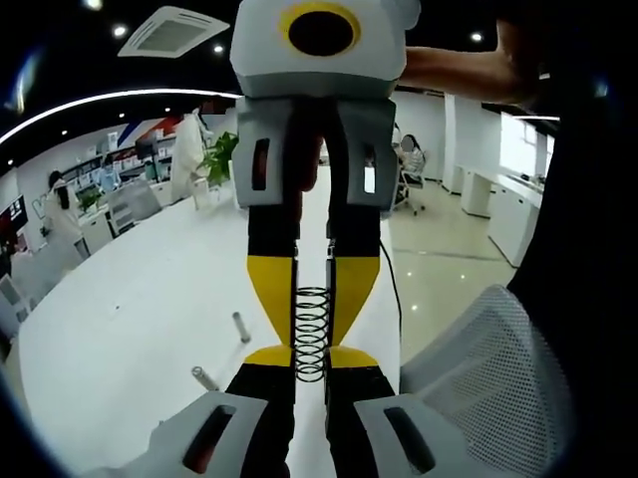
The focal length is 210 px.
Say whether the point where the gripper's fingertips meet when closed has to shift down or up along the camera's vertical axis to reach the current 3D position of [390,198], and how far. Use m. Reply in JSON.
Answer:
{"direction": "up", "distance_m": 0.082}

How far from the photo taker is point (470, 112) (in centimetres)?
285.9

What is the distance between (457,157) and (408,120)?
152.3cm

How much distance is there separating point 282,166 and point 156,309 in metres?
0.44

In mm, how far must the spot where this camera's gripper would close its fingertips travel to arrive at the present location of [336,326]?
31

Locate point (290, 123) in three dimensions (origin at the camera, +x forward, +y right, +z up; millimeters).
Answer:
(89, -11, 61)

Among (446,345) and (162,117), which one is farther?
(162,117)

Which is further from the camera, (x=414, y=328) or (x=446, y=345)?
(x=414, y=328)

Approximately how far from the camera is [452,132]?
3341 millimetres

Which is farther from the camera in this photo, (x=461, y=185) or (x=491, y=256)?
(x=461, y=185)

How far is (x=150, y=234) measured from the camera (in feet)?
2.30

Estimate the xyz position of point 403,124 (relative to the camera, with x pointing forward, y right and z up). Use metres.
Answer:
(4.165, 2.172, 3.019)

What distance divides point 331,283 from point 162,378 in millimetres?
318

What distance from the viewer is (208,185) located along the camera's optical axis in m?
0.89

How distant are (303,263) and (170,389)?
1.220ft

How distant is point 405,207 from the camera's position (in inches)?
130.16

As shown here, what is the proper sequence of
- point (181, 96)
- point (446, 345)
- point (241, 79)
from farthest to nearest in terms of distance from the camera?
1. point (181, 96)
2. point (446, 345)
3. point (241, 79)

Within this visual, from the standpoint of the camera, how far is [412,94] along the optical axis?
374.3 centimetres

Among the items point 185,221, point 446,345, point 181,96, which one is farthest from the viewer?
point 181,96

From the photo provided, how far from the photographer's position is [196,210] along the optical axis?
2.983 feet

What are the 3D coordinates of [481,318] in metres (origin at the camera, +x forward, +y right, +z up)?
(0.151, 0.166, -0.069)

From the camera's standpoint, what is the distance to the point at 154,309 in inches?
13.32

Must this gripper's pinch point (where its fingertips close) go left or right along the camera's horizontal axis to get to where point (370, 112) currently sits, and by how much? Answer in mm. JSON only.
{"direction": "right", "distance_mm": 26}

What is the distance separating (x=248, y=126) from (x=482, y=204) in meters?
4.05

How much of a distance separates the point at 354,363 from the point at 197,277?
1.514 ft

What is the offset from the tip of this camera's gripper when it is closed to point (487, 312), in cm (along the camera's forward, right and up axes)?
(3.0, 16.5, -0.3)

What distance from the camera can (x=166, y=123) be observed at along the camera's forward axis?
3.95 meters
